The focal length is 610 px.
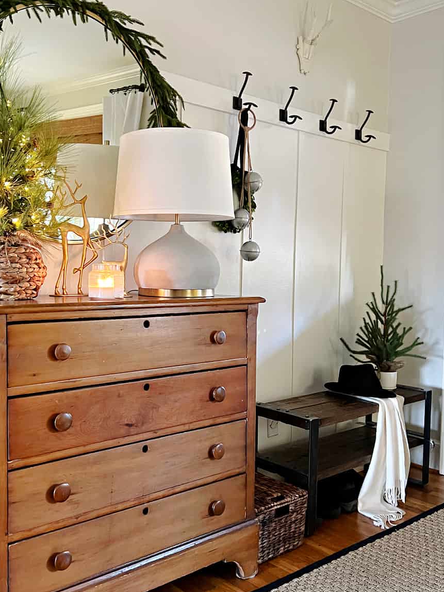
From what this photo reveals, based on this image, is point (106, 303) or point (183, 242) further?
point (183, 242)

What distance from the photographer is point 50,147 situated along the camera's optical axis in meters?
2.02

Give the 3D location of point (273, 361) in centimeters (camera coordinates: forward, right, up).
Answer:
(306, 26, -33)

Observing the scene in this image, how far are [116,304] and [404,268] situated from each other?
2.33 meters

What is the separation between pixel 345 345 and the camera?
336cm

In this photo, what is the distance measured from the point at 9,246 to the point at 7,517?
754 millimetres

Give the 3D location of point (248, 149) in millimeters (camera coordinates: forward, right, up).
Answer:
(2803, 118, 667)

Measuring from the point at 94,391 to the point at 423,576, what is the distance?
1412mm

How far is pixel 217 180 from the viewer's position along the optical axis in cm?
201

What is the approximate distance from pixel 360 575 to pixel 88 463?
114 centimetres

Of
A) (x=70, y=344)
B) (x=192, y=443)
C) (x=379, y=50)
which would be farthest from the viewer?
(x=379, y=50)

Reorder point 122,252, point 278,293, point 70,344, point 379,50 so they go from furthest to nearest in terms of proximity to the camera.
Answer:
point 379,50, point 278,293, point 122,252, point 70,344

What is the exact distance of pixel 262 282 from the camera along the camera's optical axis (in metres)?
2.97

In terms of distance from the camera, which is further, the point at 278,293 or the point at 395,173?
the point at 395,173

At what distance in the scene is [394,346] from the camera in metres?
3.22

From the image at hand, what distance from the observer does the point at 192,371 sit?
6.58ft

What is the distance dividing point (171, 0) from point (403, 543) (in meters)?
2.41

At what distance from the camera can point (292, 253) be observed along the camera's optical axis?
3.12 metres

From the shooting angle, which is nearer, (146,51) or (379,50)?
(146,51)

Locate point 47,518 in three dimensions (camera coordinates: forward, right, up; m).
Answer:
(1.65, -0.48, -0.61)

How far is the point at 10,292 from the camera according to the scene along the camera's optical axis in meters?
1.76

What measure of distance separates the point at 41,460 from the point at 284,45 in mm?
2336

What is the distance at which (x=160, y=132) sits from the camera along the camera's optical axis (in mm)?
1932
